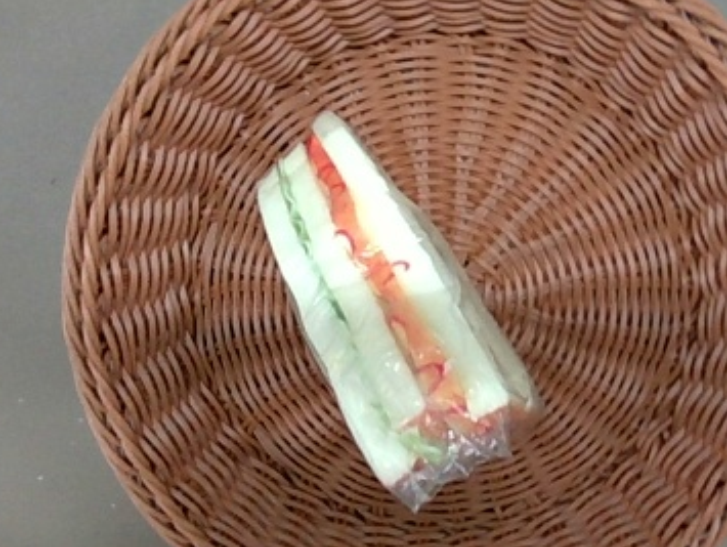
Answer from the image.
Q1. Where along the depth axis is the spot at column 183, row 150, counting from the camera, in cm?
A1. Around 33.0 cm

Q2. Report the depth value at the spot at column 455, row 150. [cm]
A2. Around 33.3 cm

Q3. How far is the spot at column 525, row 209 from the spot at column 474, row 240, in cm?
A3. Around 2.5 cm

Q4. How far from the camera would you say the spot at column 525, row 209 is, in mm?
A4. Around 333 mm

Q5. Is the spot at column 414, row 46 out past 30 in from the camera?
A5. Nope

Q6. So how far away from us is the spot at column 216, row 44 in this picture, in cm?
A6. Around 30.4 cm

